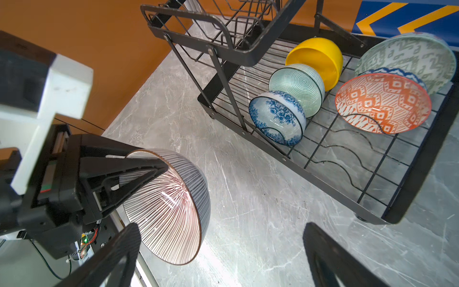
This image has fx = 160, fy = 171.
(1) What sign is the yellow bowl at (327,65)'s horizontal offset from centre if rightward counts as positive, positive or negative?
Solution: positive
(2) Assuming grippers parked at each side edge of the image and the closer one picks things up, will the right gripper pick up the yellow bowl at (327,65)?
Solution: yes
